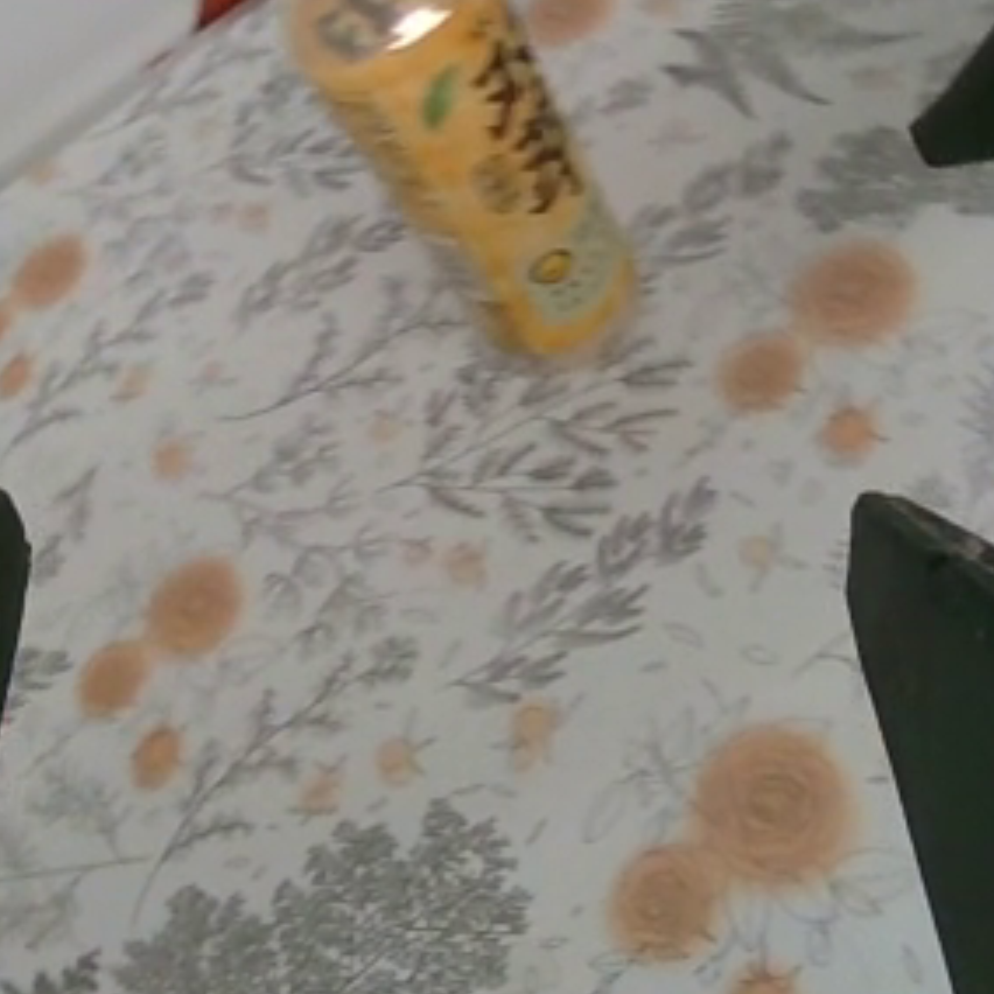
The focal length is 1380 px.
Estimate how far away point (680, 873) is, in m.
0.40
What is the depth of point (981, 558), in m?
0.12
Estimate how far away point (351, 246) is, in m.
0.57
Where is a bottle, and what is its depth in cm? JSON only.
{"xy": [404, 26], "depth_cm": 36.4}
